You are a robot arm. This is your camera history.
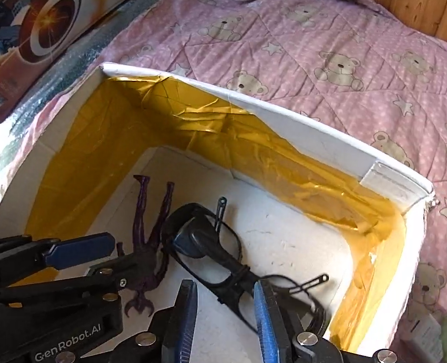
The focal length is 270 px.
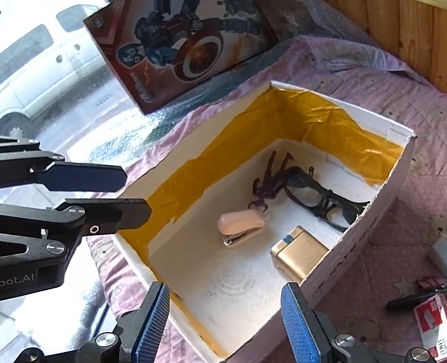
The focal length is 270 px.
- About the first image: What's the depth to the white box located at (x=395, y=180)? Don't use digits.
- eleven centimetres
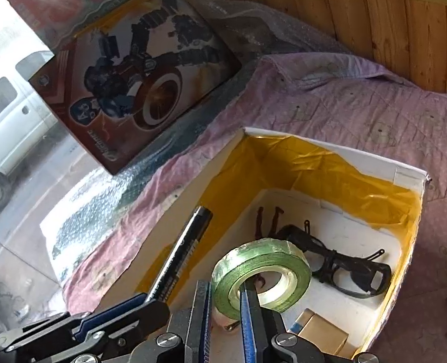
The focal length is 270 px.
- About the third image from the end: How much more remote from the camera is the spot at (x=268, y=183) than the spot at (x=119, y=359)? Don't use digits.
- fifteen centimetres
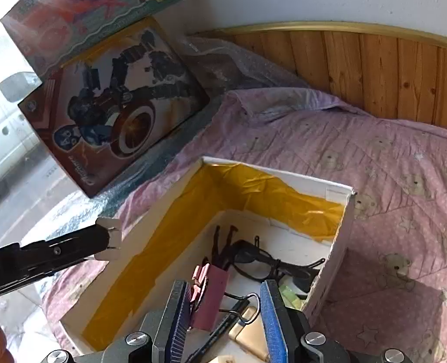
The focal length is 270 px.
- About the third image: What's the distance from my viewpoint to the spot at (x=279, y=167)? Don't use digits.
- thirty-five centimetres
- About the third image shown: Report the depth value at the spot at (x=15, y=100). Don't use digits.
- three hundred twenty-six centimetres
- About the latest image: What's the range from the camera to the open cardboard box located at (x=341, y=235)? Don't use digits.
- twenty-five centimetres
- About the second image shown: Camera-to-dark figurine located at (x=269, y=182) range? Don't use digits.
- thirty-nine centimetres
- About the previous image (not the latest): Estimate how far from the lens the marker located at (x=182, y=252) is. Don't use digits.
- seventeen centimetres
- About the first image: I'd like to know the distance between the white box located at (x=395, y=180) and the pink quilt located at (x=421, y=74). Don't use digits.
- twenty-nine centimetres
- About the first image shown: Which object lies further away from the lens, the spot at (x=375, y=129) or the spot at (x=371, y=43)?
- the spot at (x=371, y=43)
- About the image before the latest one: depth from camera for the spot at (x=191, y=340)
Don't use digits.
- seven centimetres
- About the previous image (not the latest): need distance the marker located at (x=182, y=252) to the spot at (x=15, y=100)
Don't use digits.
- four hundred seventy-eight centimetres
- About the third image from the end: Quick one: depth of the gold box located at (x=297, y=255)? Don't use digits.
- twenty-seven centimetres
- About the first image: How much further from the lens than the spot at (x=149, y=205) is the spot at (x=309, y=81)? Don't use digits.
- four centimetres
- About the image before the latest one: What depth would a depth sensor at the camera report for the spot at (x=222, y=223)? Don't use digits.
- thirty-five centimetres
